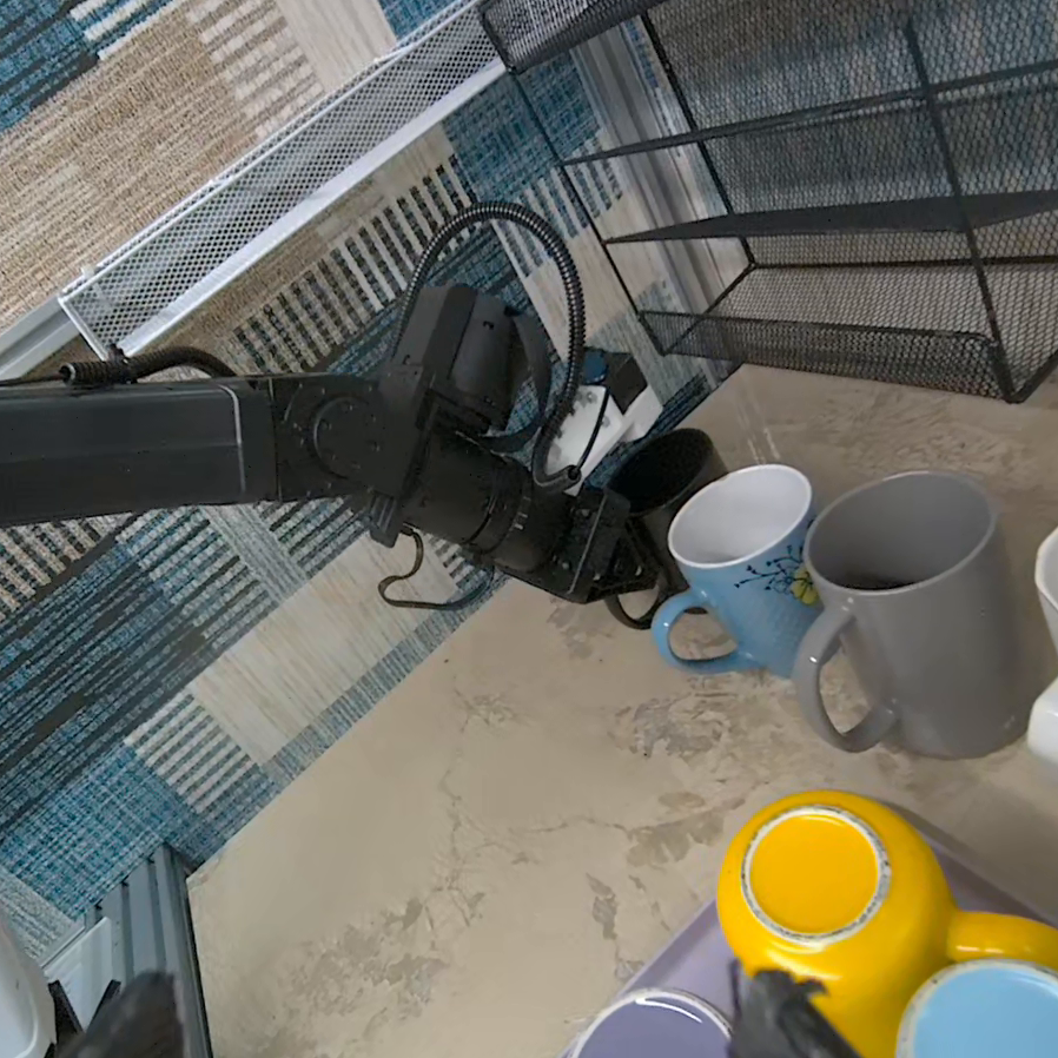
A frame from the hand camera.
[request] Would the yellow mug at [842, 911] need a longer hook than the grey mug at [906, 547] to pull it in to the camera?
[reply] no
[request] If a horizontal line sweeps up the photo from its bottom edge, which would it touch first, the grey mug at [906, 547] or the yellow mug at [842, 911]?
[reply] the yellow mug
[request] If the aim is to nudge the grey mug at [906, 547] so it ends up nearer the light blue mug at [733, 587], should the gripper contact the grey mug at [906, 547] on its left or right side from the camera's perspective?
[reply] right
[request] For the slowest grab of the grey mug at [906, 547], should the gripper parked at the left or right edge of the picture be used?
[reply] left
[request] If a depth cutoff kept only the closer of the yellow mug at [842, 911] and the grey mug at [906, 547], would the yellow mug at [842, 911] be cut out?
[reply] no
